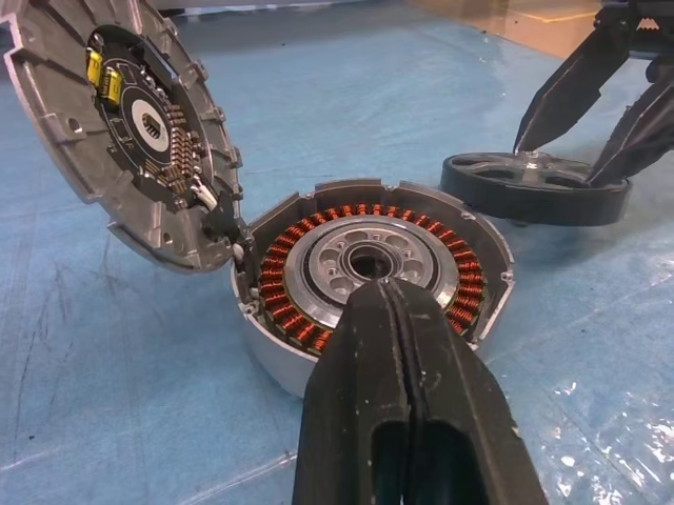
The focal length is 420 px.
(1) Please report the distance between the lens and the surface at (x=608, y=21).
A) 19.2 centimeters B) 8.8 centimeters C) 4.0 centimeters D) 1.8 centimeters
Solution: A) 19.2 centimeters
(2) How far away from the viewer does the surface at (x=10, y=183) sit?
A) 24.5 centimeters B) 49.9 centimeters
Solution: A) 24.5 centimeters
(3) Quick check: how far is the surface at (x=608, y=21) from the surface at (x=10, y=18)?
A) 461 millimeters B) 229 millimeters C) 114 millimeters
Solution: B) 229 millimeters
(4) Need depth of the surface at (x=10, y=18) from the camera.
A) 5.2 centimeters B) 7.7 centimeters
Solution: B) 7.7 centimeters
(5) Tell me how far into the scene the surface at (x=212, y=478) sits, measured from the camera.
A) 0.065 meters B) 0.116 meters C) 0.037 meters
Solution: B) 0.116 meters
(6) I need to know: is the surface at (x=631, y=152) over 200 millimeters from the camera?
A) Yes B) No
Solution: B) No
